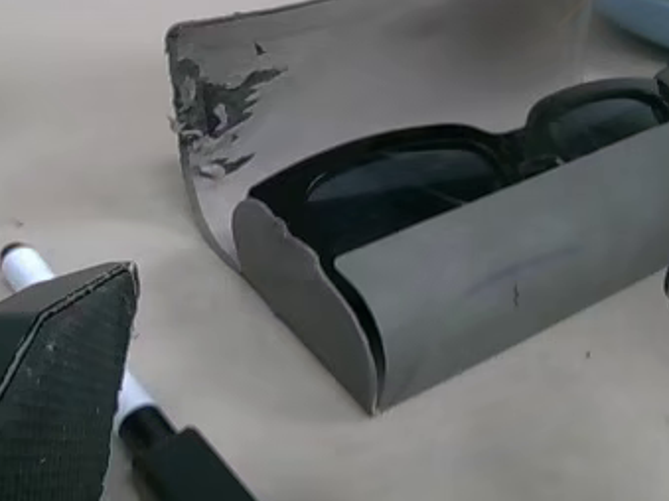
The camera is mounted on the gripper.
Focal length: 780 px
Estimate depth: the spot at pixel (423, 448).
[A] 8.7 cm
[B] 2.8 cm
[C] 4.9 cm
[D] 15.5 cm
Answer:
D
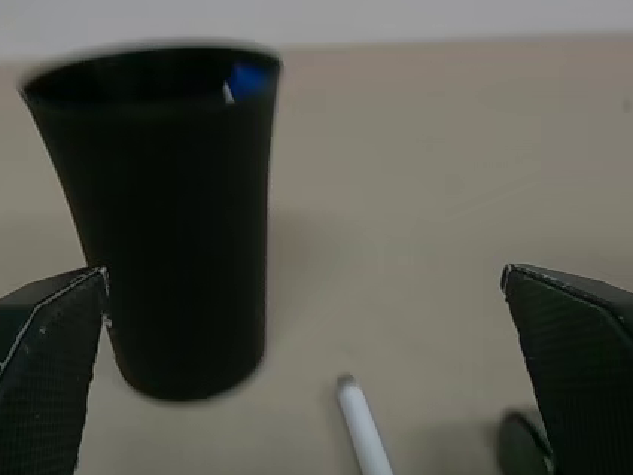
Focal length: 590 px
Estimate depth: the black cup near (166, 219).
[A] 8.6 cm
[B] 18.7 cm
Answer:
B
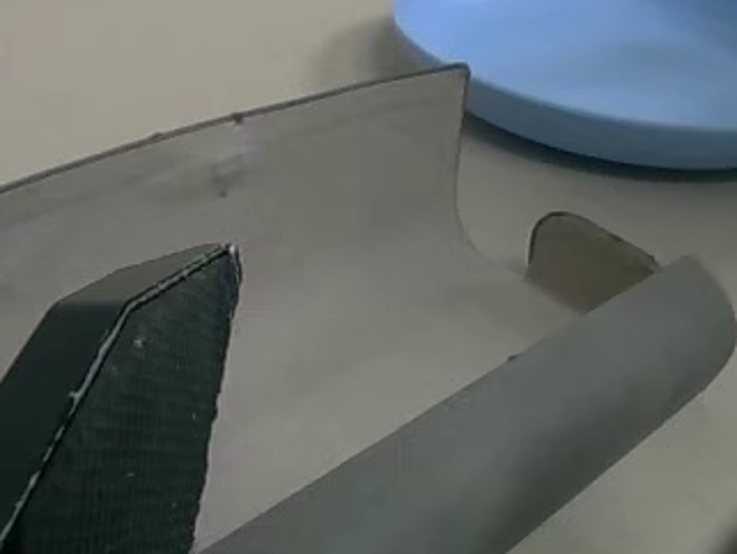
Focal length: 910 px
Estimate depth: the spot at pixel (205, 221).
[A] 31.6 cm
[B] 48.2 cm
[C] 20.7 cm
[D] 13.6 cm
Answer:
C
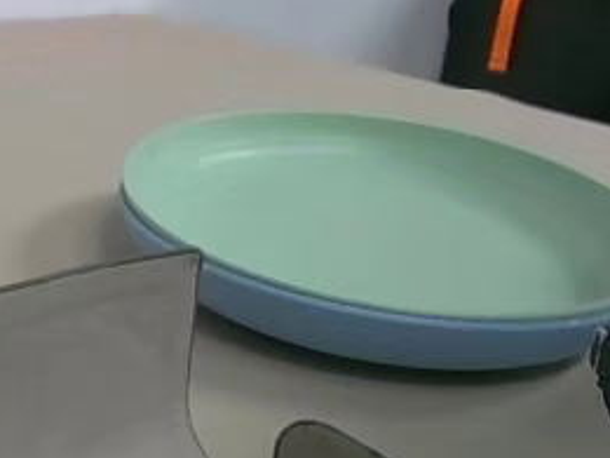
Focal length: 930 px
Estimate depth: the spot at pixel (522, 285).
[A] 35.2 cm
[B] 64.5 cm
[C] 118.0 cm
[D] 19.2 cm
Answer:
A
